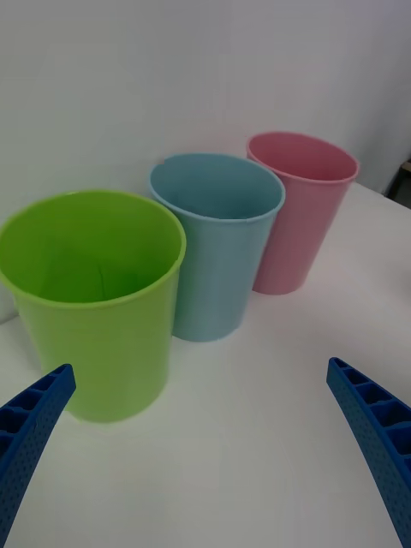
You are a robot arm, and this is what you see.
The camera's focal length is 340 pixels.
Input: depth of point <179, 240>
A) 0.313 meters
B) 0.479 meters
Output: A) 0.313 meters
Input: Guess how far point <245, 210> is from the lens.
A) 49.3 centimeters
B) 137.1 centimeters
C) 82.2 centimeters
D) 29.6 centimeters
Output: A) 49.3 centimeters
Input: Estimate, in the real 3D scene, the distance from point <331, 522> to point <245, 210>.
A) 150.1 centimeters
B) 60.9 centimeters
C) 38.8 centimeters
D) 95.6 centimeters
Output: C) 38.8 centimeters
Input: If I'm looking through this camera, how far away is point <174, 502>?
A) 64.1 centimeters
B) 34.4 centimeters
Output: B) 34.4 centimeters
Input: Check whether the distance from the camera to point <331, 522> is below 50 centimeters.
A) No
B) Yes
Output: B) Yes
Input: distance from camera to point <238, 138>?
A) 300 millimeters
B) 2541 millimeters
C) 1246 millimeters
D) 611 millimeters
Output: D) 611 millimeters
